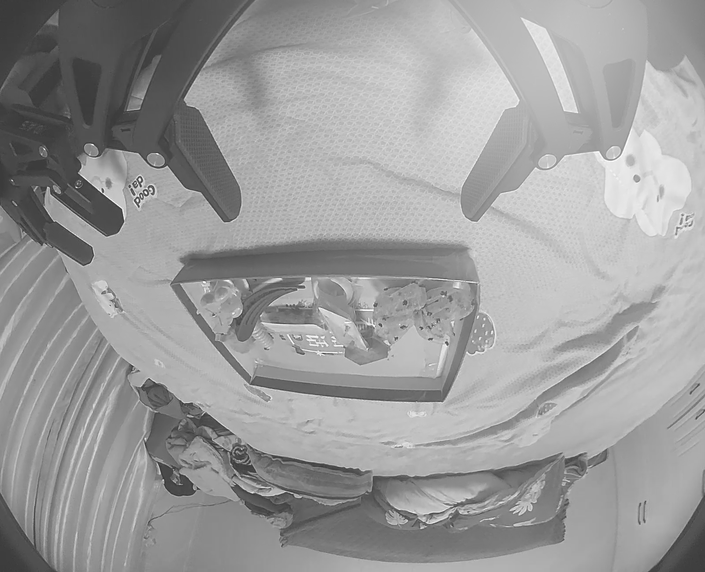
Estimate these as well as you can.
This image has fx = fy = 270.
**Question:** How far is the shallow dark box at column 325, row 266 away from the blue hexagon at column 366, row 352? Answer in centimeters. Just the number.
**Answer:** 12.2

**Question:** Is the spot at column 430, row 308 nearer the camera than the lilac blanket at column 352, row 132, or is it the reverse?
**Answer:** lilac blanket at column 352, row 132

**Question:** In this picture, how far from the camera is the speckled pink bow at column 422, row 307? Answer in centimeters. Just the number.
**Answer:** 22.7

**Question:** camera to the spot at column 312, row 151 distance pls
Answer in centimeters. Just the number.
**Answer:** 17.8

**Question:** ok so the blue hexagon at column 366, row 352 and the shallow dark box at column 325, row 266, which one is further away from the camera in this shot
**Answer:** blue hexagon

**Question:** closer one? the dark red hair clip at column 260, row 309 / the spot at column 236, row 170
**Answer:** spot at column 236, row 170

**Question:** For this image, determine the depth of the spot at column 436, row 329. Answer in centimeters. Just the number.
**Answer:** 25.1

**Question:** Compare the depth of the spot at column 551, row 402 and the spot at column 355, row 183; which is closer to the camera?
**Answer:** spot at column 355, row 183

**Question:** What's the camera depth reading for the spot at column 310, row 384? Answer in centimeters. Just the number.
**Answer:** 39.1

